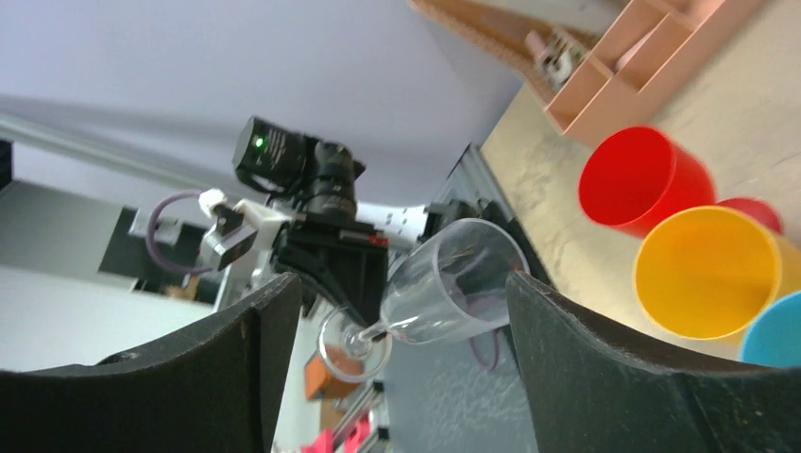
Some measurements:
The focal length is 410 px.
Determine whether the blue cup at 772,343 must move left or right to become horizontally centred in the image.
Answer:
Left.
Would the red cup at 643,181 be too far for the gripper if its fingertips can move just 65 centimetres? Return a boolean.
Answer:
False
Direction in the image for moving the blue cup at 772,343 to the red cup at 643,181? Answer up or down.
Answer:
Up.
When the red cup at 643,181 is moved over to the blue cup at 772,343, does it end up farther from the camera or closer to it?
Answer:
Closer.
